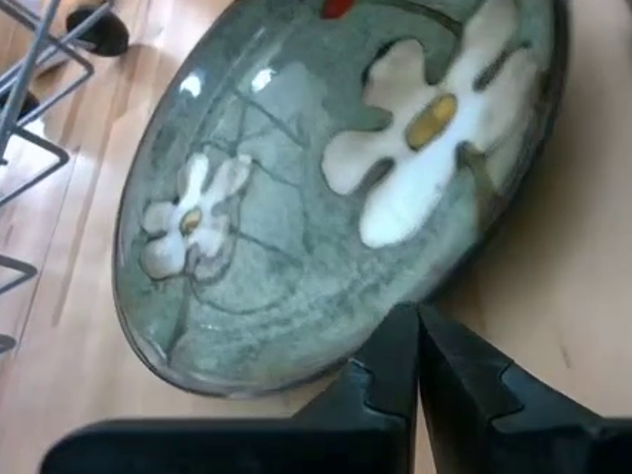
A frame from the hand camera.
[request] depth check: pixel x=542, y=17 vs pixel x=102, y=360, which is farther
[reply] pixel x=102, y=360
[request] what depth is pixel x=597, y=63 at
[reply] Roughly 0.134 m from the viewpoint.
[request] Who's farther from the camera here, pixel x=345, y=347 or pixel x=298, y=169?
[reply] That's pixel x=298, y=169.
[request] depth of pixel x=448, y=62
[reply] Around 0.156 m.
